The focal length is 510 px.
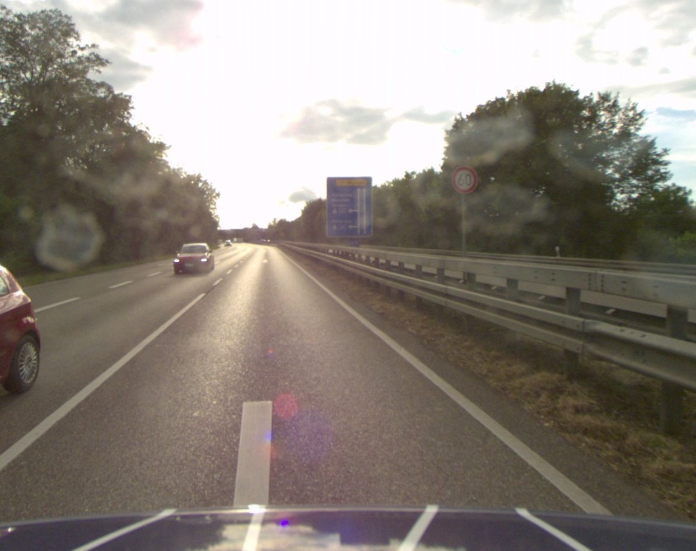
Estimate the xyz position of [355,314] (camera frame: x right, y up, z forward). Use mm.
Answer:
(62, -818, 11062)

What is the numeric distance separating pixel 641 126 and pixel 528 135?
6.83m

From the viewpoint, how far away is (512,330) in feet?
20.0

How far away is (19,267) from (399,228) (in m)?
54.2

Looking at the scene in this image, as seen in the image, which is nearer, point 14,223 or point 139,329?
point 139,329

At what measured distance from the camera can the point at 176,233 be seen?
239 ft

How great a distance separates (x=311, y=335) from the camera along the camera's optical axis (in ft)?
28.9

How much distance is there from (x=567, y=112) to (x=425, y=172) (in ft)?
77.9

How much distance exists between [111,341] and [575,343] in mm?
6917

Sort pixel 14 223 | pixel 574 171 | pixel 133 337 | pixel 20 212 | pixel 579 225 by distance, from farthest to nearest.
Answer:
pixel 579 225 → pixel 574 171 → pixel 20 212 → pixel 14 223 → pixel 133 337

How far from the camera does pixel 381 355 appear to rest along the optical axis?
23.9ft

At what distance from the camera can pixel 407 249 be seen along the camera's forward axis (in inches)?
2288

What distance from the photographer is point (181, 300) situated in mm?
13615

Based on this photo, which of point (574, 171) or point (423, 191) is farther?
point (423, 191)

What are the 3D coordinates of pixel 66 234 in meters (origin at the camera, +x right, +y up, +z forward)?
(-18.47, 2.67, 30.56)

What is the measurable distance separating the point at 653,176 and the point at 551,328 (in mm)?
30228

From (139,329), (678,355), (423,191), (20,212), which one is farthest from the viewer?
(423,191)

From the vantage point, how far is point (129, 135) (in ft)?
136

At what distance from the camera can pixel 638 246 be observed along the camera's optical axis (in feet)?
117

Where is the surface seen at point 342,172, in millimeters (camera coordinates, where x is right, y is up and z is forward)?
(-487, 5660, 28250)

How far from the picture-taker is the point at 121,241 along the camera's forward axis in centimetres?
4276

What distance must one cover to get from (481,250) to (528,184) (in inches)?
430

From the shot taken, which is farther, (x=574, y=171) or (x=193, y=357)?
(x=574, y=171)
